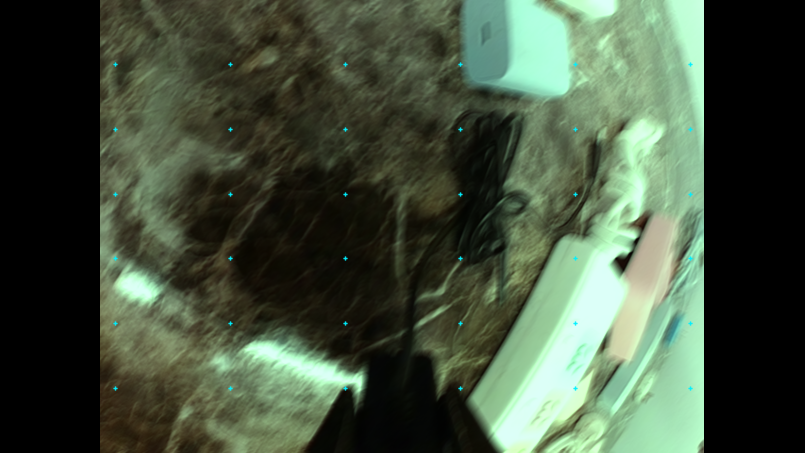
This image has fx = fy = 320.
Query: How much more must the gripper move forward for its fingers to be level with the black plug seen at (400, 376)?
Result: 0.7 cm
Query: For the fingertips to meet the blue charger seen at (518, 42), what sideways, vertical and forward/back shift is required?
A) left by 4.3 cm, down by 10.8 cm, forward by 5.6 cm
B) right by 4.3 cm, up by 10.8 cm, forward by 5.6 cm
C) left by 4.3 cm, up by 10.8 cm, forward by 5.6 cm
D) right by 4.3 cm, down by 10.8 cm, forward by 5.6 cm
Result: B
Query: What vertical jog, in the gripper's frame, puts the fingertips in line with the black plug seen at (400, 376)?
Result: up by 0.3 cm
